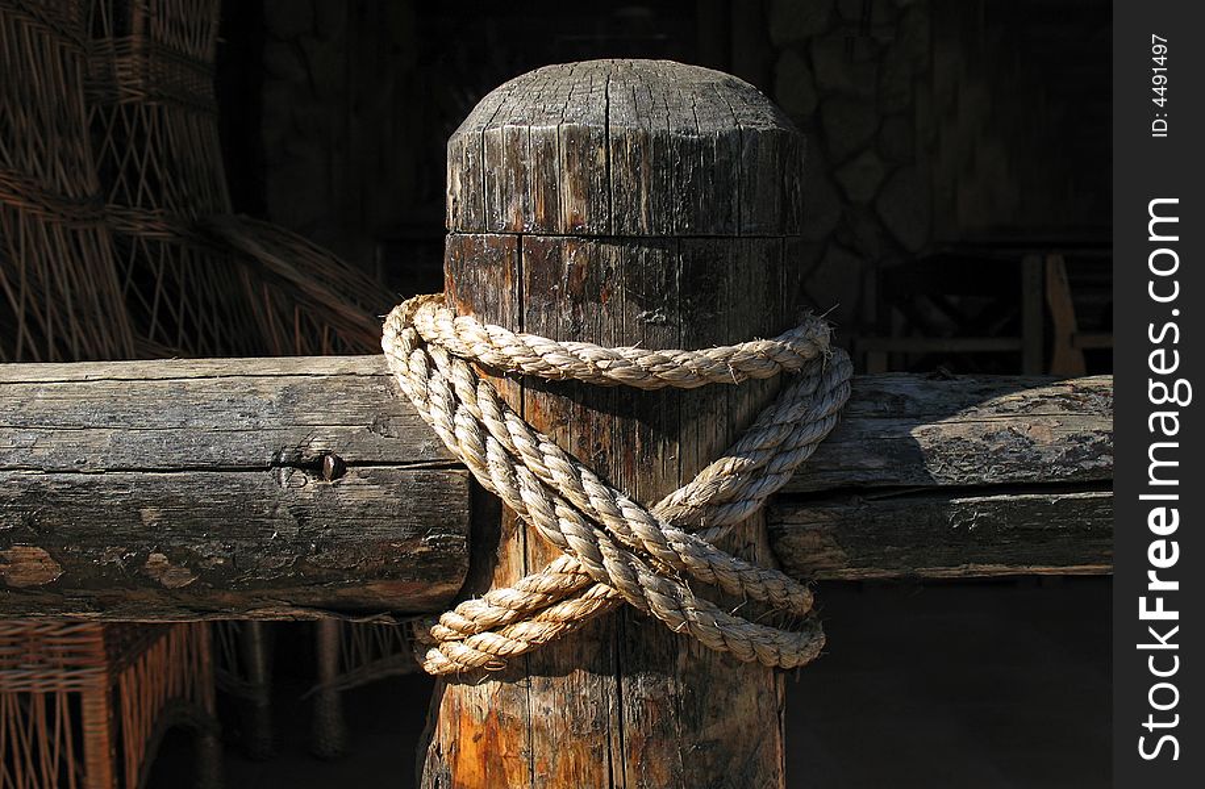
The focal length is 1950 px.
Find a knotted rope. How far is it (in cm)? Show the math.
Position in the image: (607, 513)
Edges: (390, 367), (808, 592)
Span in pixels = sqrt((808 - 390)^2 + (592 - 367)^2) = 475 px
Physical span ≈ 22.8 cm
Depth = focal length * physical span / span in pixels = 1950 * 22.8 / 475 = 93.6 cm
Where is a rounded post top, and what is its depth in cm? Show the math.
Position in the image: (626, 154)
Edges: (447, 154), (800, 154)
Span in pixels = 800 - 447 = 353 px
Physical span ≈ 16.8 cm
Depth = focal length * physical span / span in pixels = 1950 * 16.8 / 353 = 92.8 cm
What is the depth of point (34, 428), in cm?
99.3
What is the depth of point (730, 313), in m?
0.95
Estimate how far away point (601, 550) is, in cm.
92.2
